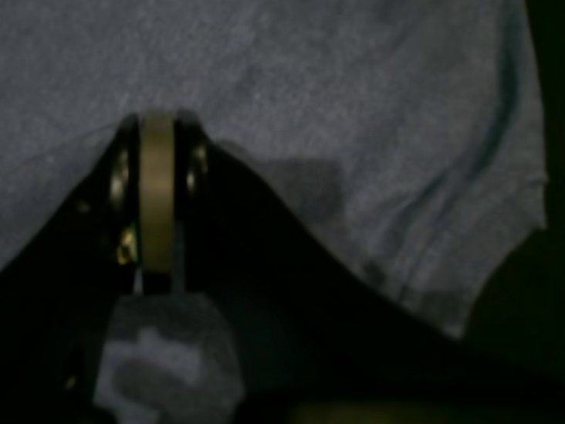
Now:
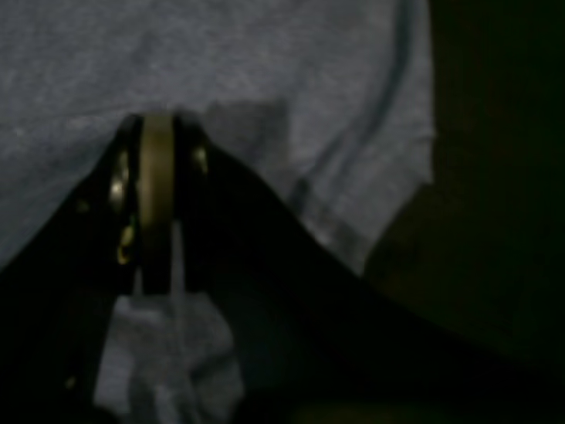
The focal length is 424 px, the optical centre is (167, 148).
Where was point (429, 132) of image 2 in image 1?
[542, 176]
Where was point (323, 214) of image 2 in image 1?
[424, 250]
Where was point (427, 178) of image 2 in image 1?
[541, 223]
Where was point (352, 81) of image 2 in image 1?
[455, 120]
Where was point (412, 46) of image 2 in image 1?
[519, 89]
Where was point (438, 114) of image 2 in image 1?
[550, 158]
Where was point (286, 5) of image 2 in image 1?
[386, 45]
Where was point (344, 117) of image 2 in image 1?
[447, 155]
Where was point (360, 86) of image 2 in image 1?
[463, 125]
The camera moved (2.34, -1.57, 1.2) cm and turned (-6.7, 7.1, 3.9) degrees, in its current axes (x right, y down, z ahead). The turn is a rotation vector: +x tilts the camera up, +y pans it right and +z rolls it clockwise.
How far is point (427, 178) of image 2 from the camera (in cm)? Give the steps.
In image 1: (541, 223)
Lens distortion: small
Corrected for the turn = (541, 223) rotated by (6.7, -7.1, -3.9) degrees = (456, 147)
Disparity in y = 147 − 178 = -31 px
Pixels from centre = 147 − 148 = -1 px
Depth = (focal length × move down − pixels from centre × move ahead) ÷ disparity = (424 × (-1.57) − (-1) × 1.2) ÷ (-31) = (-665.68 − (-1.2)) ÷ (-31) = -664.48 ÷ (-31) = 21.4 cm
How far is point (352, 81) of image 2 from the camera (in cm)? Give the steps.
In image 1: (455, 120)
Lens distortion: small
Corrected for the turn = (455, 120) rotated by (6.7, -7.1, -3.9) degrees = (384, 57)
Disparity in x = 384 − 352 = 32 px
Pixels from centre = 384 − 167 = 217 px
Depth = (focal length × move right − pixels from centre × move ahead) ÷ disparity = (424 × 2.34 − 217 × 1.2) ÷ 32 = (992.16 − 260.4) ÷ 32 = 731.76 ÷ 32 = 22.9 cm
